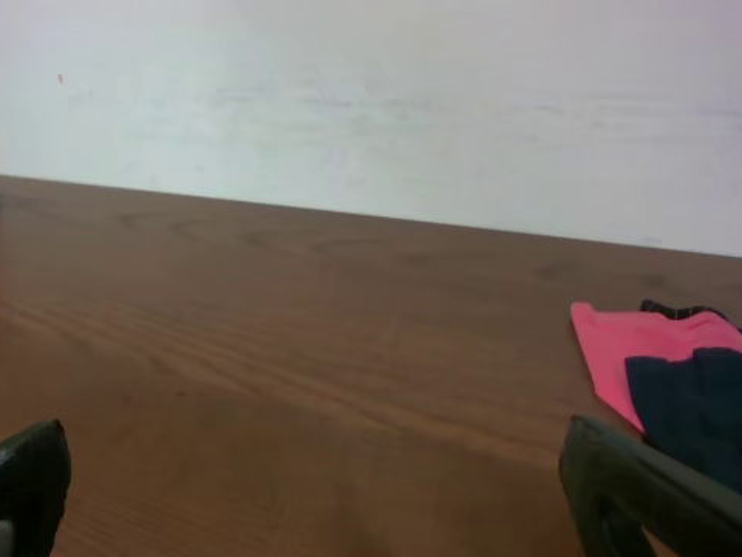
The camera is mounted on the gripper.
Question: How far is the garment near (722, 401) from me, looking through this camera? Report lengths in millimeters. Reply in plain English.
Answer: The photo places the garment near (722, 401) at a depth of 318 mm.

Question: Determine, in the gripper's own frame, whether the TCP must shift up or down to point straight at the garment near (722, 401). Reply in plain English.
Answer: For pointing at the garment near (722, 401), the required vertical shift in the end effector's frame is down.

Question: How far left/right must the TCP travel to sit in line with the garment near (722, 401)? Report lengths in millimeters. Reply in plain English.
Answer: With respect to the gripper tips, the lateral displacement of the garment near (722, 401) is 262 mm to the right.

